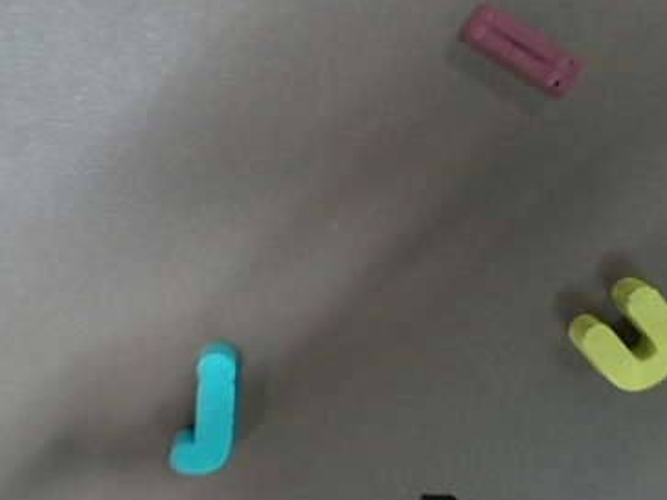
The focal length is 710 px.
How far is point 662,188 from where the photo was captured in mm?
190

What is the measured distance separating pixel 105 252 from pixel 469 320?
9.5cm

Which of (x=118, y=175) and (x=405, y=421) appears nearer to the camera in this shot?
(x=118, y=175)

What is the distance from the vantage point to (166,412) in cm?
18.4

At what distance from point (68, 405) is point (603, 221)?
0.478 ft

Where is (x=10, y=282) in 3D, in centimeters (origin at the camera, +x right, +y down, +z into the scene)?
(-8.2, 0.8, 17.2)

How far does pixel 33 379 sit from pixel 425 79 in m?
0.125

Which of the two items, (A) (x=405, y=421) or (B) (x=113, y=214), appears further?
(A) (x=405, y=421)

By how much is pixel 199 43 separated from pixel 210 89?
11 mm

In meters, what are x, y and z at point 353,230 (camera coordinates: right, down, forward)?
(0.005, -0.005, 0.181)

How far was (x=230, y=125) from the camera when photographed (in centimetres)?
17.2

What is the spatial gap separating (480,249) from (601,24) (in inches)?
2.42

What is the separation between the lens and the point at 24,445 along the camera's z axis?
180 mm

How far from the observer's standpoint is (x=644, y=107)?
185 mm

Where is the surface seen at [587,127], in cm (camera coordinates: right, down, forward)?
(6.2, -3.0, 18.4)

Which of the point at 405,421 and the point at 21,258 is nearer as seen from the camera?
the point at 21,258

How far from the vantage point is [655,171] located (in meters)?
0.189

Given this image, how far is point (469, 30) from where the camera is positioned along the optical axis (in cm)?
17.2

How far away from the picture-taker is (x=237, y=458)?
0.619 feet

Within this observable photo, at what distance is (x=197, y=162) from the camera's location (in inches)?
6.79

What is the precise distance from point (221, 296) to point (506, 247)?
0.074 meters
